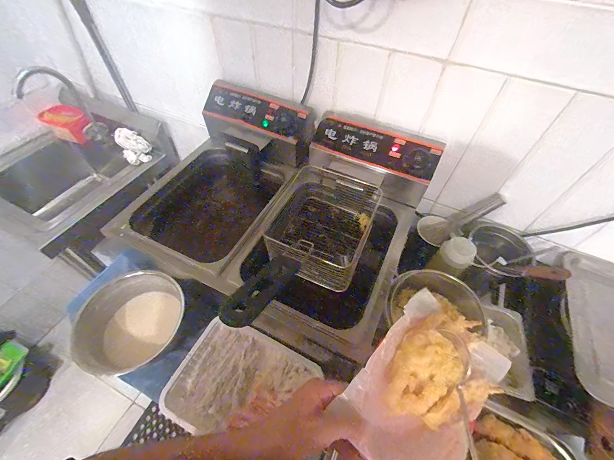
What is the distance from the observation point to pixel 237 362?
0.560 m

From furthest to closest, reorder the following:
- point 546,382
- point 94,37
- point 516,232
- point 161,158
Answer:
point 161,158, point 94,37, point 516,232, point 546,382

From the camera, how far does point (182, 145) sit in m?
1.035

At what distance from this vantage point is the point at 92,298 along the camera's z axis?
0.557 meters

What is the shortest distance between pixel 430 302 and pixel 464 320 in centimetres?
5.1

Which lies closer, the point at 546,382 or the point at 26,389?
the point at 546,382

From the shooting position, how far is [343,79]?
597 millimetres

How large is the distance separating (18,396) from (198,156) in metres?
1.288

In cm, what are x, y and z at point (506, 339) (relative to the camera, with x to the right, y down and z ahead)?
(41.9, 23.0, 57.5)

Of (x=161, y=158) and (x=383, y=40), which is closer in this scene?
(x=383, y=40)

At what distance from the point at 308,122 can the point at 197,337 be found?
53.8 cm

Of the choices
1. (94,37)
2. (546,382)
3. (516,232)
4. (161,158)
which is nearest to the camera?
(546,382)

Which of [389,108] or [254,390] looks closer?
[254,390]

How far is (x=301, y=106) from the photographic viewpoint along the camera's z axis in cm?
64.3

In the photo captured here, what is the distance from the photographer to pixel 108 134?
3.499 ft

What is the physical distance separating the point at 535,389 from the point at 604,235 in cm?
34.5

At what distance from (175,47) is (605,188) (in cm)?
125.2

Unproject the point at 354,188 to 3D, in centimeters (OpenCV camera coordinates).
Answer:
(10.5, -9.2, 60.2)

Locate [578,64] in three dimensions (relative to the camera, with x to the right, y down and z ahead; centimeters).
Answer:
(41.4, -25.3, 41.7)

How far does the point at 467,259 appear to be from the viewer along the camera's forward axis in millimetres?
579

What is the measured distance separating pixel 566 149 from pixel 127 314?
3.011ft

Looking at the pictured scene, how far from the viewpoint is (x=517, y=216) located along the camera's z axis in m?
0.621

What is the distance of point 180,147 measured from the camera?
1.035 m
